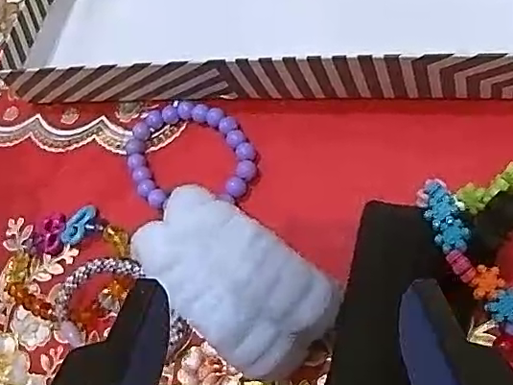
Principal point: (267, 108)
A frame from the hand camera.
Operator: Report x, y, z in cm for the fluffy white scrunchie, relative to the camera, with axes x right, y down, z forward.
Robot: (-1.3, 5.0, 21.1)
